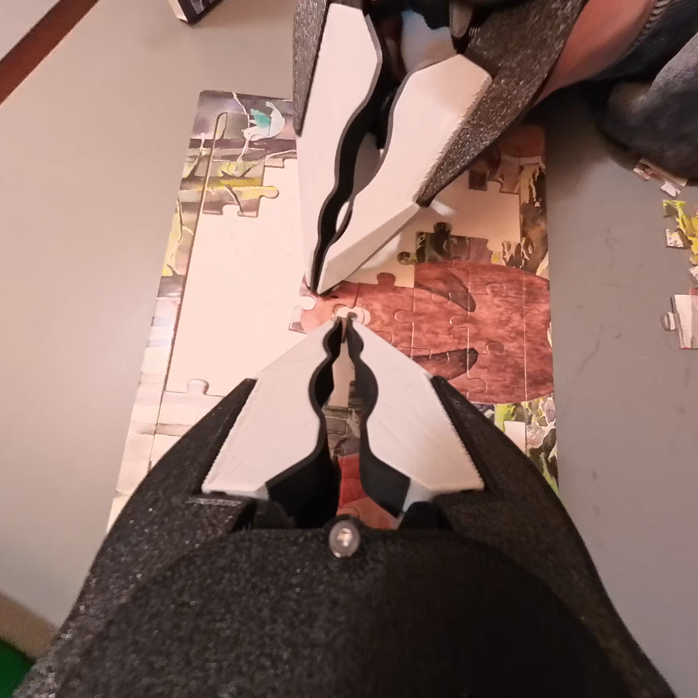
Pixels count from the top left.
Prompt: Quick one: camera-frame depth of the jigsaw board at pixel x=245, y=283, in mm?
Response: 161 mm

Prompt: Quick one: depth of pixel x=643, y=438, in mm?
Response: 155 mm

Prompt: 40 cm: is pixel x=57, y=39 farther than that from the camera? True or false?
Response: false

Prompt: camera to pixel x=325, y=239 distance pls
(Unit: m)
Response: 0.136 m

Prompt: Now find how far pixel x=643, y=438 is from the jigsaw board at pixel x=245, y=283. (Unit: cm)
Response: 22.9 cm

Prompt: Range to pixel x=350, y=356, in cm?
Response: 13.1 cm

